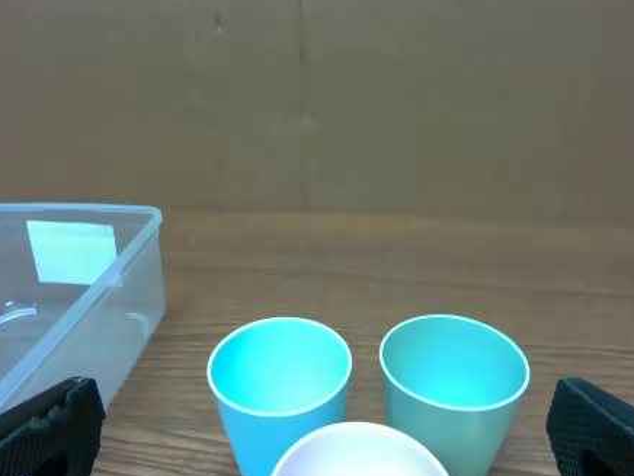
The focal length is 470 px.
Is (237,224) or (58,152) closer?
(237,224)

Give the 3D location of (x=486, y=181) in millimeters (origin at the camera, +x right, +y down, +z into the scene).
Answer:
(212, -71, 589)

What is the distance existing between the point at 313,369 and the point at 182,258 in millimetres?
286

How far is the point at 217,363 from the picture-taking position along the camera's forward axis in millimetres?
263

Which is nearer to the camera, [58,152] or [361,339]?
[361,339]

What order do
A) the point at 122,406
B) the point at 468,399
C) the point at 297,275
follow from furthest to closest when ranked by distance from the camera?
the point at 297,275 → the point at 122,406 → the point at 468,399

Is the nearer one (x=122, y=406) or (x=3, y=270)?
(x=122, y=406)

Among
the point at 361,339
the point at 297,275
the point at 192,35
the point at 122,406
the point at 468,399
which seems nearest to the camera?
the point at 468,399

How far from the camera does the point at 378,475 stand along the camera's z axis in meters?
0.209

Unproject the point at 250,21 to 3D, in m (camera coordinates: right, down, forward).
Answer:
(-0.077, -0.252, 0.544)

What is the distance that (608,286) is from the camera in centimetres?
46.6

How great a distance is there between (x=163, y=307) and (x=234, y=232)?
178mm

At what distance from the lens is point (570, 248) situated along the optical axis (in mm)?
536

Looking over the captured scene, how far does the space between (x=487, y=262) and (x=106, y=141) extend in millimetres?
513

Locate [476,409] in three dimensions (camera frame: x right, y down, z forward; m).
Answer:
(0.076, 0.081, 0.224)

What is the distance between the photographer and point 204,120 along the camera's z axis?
60.5cm

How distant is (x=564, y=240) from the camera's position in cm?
55.1

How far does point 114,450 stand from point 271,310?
17.6 cm

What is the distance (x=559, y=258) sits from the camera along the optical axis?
51.6cm

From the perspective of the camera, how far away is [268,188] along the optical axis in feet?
2.086

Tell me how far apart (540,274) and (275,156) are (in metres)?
0.344

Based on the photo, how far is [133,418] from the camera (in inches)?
12.96

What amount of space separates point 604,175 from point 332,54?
0.358 m
